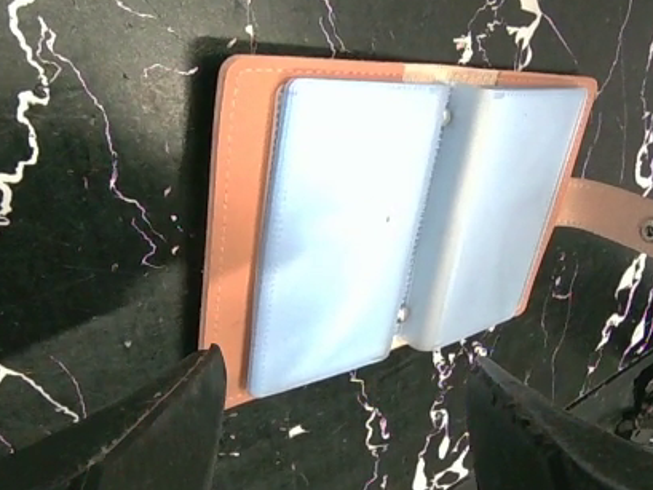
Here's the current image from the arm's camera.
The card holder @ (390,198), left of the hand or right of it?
right
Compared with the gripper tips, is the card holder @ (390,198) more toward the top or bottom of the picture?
top
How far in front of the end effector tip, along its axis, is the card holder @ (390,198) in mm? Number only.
59
